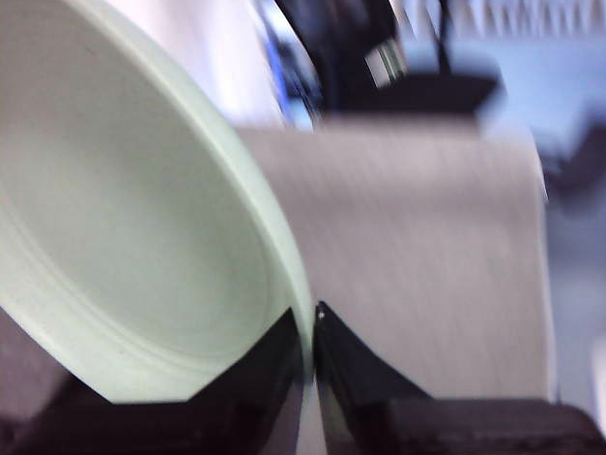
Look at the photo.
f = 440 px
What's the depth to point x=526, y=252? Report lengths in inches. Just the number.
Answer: 20.0
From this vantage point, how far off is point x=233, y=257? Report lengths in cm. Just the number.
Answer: 14.0
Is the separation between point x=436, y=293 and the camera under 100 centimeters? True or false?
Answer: True.
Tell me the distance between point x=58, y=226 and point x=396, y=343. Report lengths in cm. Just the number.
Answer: 35.6
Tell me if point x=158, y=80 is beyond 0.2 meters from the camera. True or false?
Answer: False.
